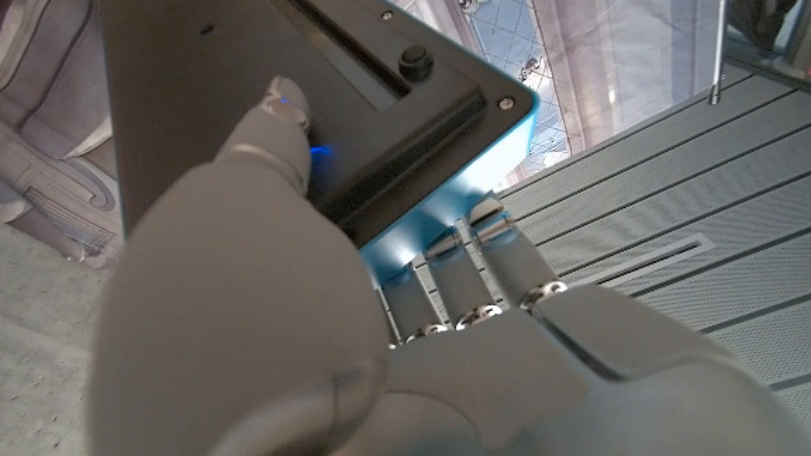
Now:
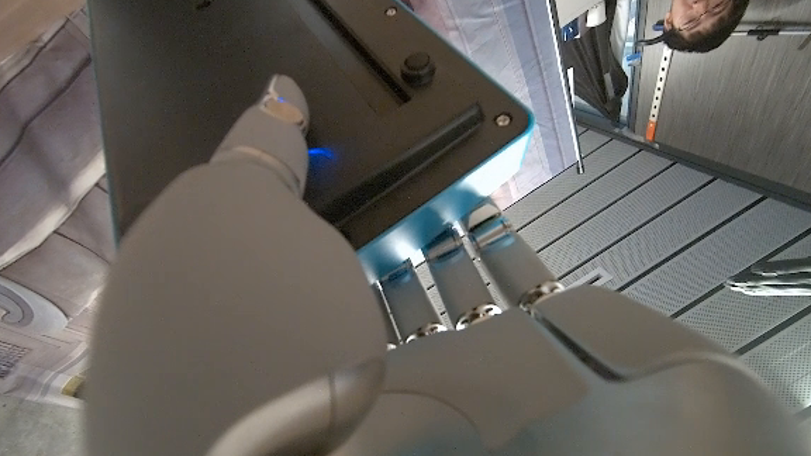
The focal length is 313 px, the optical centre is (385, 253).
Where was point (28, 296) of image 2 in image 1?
[109, 182]
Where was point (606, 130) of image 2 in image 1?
[748, 62]
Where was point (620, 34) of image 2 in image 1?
out of view
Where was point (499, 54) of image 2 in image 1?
out of view
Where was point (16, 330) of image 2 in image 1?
[102, 213]
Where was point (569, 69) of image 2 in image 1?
out of view
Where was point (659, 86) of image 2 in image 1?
out of view
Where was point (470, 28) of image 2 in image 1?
out of view
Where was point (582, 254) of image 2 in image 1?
[680, 215]
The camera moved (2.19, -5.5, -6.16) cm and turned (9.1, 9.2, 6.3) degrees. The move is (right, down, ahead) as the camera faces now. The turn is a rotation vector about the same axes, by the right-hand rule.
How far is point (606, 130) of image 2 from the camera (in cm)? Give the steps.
Same point in image 1: (748, 62)
Lens distortion: small, but non-square pixels can throw off triangulation
Estimated depth ~ 233.1 cm
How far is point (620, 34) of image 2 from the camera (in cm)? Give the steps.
Same point in image 1: out of view, so can't triangulate
Estimated depth ~ 187.0 cm
